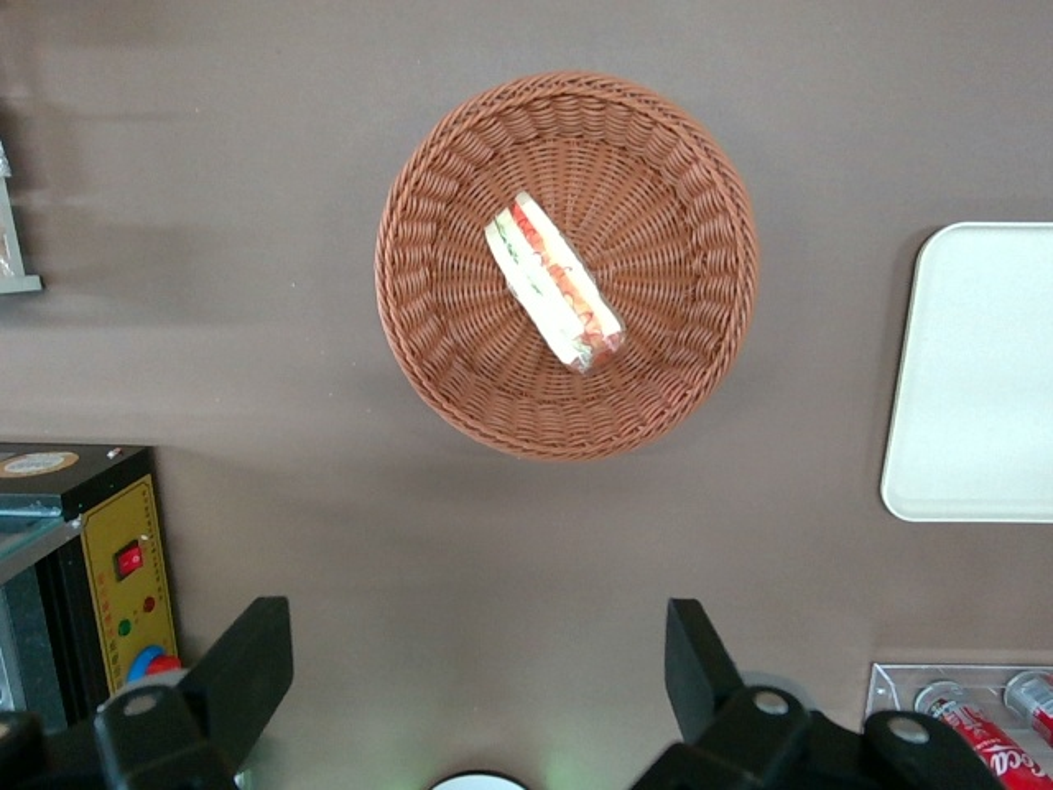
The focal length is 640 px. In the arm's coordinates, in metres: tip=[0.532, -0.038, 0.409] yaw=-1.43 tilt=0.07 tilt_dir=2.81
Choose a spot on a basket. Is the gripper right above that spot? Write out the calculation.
Basket: at (445, 329)
Spot straight below the gripper: (528, 360)
Error right in the image ≈ -0.071 m
Error up in the image ≈ 0.026 m
Image right, in the arm's axes = (cos(yaw), sin(yaw)) = (cos(-1.43), sin(-1.43)) = (0.140, -0.990)
Image up, in the arm's axes = (-sin(yaw), cos(yaw)) = (0.990, 0.140)
Move = error right × image right + error up × image up = -0.071 × (0.140, -0.990) + 0.026 × (0.990, 0.140) = (0.016, 0.074) m
Target = tip + move = (0.532, -0.038) + (0.016, 0.074) = (0.548, 0.036) m
Distance to move = √(0.016² + 0.074²) = 0.076 m
Lined up (within 0.02 m)? 0.076 ≥ 0.02, so no
